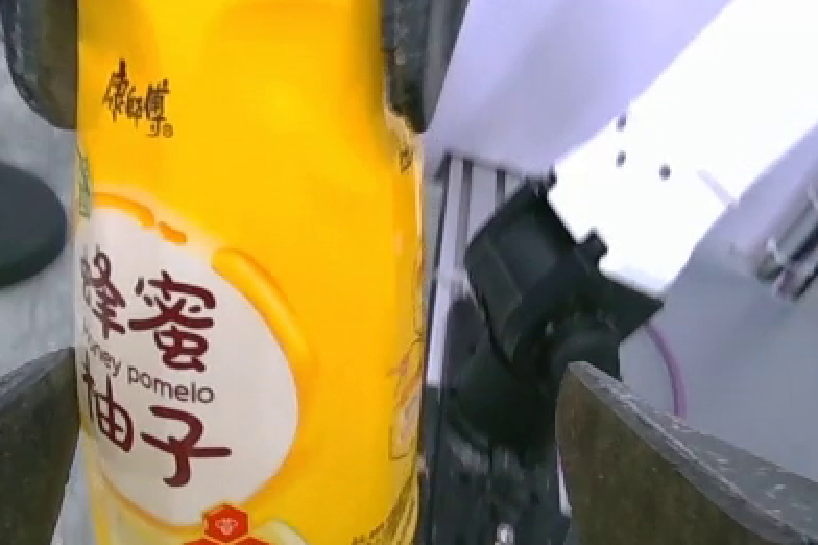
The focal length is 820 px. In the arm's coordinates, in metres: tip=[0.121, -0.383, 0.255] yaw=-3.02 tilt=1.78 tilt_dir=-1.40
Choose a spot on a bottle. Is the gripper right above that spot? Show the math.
Bottle: pixel (251, 307)
Going straight down, the gripper lands at: (319, 378)
Gap right in the picture ≈ -0.016 m
Gap up in the picture ≈ -0.019 m (measured parallel to the ground, though from here the point appears above the landing spot)
Picture right, in the arm's axes = (cos(yaw), sin(yaw)) = (cos(-3.02), sin(-3.02)) = (-0.993, -0.121)
Picture up, in the arm's axes = (-sin(yaw), cos(yaw)) = (0.121, -0.993)
Move = gap right × picture right + gap up × picture up = -0.016 × (-0.993, -0.121) + (-0.019) × (0.121, -0.993) = (0.014, 0.021) m
New position = tip + move = (0.121, -0.383) + (0.014, 0.021) = (0.135, -0.362) m
Length of the move = √(0.014² + 0.021²) = 0.025 m
Lined up (within 0.02 m)? 0.025 ≥ 0.02, so no
